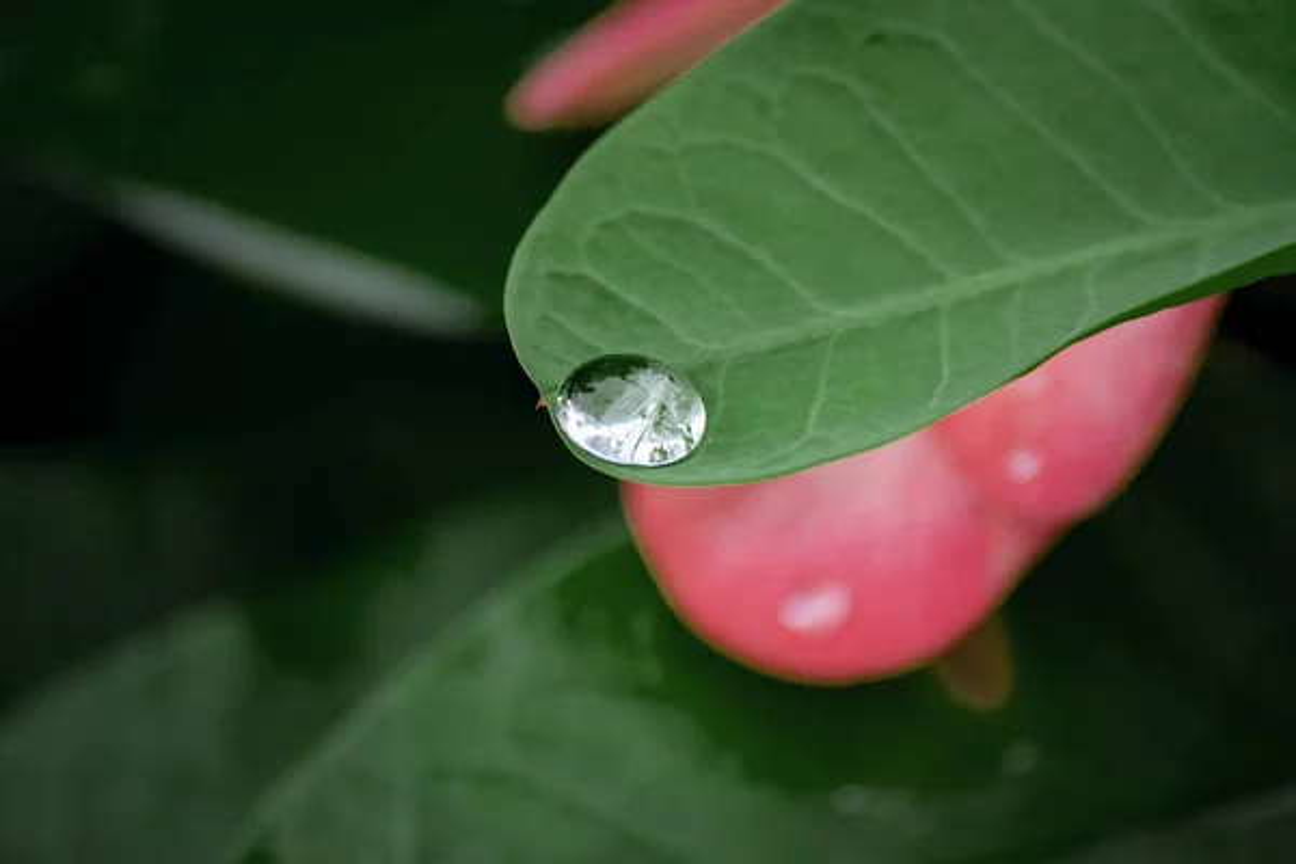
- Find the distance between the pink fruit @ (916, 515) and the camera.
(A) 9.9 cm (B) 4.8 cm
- A
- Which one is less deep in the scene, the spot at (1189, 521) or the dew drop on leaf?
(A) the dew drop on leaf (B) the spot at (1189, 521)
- A
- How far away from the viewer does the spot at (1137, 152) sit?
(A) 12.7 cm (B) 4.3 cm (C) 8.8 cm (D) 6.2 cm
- C
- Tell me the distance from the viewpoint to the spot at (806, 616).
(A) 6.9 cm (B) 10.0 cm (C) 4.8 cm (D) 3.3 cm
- B
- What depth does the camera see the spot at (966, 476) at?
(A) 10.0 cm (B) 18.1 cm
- A
